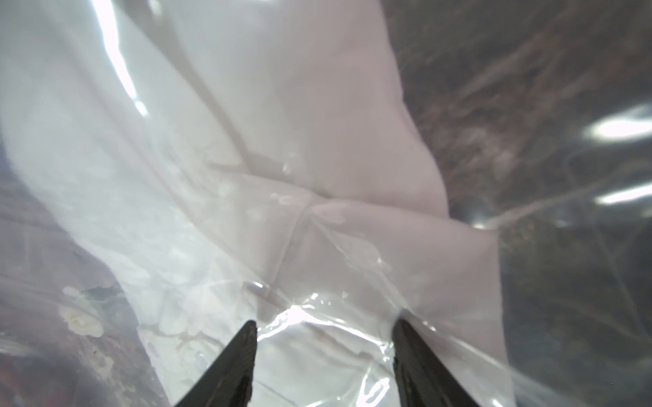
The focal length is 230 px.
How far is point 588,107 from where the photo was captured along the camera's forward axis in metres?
0.062

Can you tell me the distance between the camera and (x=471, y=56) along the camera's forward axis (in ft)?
0.221

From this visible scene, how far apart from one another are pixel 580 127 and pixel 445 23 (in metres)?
0.047

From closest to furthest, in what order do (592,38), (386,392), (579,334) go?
(592,38) < (579,334) < (386,392)

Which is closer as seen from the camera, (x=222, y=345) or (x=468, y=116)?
(x=468, y=116)

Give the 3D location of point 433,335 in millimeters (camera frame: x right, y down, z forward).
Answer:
(46, 52, 96)

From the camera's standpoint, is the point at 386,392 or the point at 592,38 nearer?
the point at 592,38

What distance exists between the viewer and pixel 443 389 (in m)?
0.061

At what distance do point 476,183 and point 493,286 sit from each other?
37mm

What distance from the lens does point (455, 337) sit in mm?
93

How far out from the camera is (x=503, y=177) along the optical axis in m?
0.074

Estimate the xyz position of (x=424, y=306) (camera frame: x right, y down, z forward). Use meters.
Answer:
(0.041, 0.039, 0.092)

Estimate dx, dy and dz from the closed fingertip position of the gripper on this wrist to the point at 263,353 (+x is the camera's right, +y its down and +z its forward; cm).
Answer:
(-3.7, 3.6, 4.6)

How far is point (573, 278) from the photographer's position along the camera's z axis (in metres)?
0.076

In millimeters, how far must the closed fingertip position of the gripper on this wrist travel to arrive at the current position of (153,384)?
249

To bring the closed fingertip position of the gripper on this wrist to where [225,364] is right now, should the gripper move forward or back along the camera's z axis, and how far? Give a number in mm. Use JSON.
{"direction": "back", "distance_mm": 25}

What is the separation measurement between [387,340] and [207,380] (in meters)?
0.076

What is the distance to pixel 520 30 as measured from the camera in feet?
0.204

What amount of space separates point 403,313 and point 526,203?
5.9 cm

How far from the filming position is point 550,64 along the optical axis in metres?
0.062

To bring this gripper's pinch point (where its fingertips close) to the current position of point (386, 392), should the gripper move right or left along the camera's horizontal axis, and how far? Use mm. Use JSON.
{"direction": "right", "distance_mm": 32}

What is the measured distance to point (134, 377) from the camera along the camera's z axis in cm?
24.3

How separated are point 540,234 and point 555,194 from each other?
1.3 centimetres

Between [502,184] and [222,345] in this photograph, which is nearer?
[502,184]

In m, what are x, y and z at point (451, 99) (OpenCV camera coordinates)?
(0.041, -0.031, 0.073)

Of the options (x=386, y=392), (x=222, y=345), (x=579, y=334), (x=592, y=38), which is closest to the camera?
(x=592, y=38)

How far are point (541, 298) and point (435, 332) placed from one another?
0.039 metres
